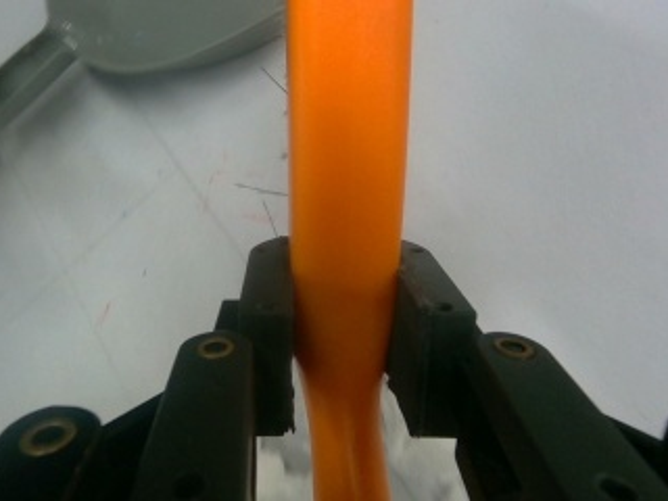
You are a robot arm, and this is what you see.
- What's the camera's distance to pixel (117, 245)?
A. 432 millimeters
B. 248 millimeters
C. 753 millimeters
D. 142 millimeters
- B
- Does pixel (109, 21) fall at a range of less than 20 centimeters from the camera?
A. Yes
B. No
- B
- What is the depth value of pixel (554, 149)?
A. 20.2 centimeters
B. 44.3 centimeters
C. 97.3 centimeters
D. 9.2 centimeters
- A
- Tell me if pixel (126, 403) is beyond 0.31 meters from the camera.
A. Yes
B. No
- B
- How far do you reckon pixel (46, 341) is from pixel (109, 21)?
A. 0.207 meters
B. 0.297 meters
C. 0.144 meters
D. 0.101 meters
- A
